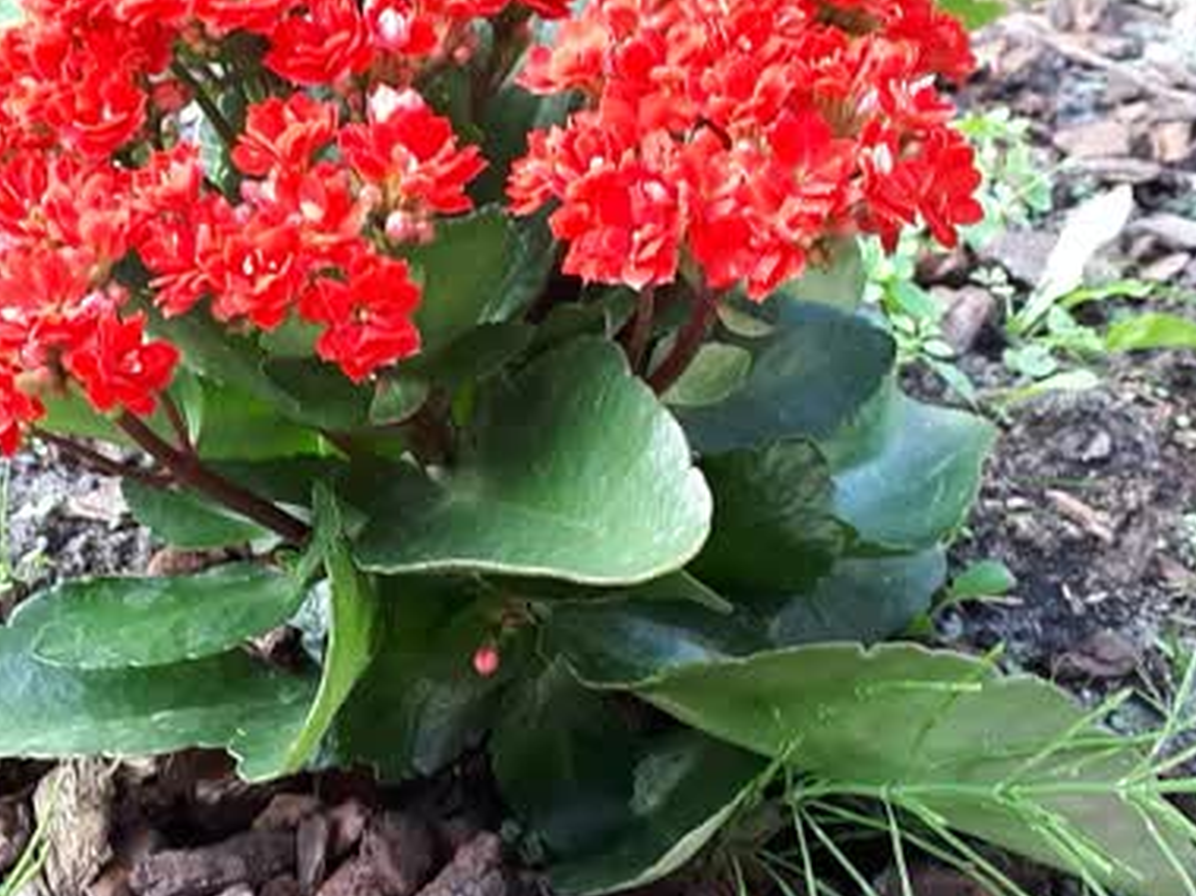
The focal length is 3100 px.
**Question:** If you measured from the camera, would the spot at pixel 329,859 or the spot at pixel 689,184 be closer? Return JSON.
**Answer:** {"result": "spot at pixel 689,184"}

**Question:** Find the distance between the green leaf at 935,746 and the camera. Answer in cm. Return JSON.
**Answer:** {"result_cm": 52.7}

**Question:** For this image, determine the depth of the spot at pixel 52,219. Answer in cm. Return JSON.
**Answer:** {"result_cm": 47.1}

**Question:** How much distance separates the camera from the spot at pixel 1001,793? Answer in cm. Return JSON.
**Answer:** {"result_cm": 52.1}

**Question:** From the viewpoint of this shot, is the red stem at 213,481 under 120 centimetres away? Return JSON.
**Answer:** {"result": true}

